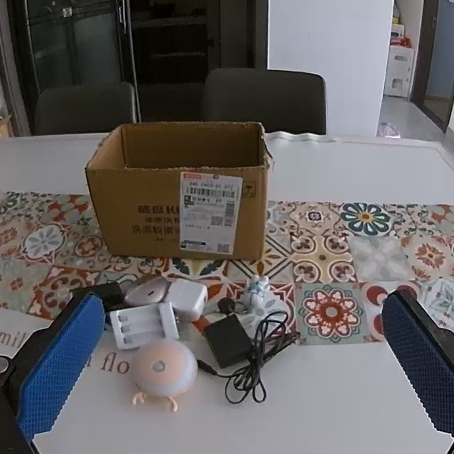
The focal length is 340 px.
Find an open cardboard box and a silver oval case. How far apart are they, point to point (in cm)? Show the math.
Open cardboard box: pixel (181, 196), depth ≈ 42.5 cm
Silver oval case: pixel (149, 291), depth ≈ 40.7 cm
Difference across the image ≈ 12.7 cm
Depth difference = 42.5 − 40.7 = 1.8 cm
Straight-line distance = √(difference across the image² + depth difference²) = √(12.7² + 1.8²) = 12.8 cm
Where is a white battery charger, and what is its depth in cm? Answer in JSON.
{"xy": [144, 325], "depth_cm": 37.2}
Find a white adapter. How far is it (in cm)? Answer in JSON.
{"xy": [189, 297], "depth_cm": 40.0}
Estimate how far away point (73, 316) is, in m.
0.090
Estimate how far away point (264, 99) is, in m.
0.997
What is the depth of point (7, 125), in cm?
174.1
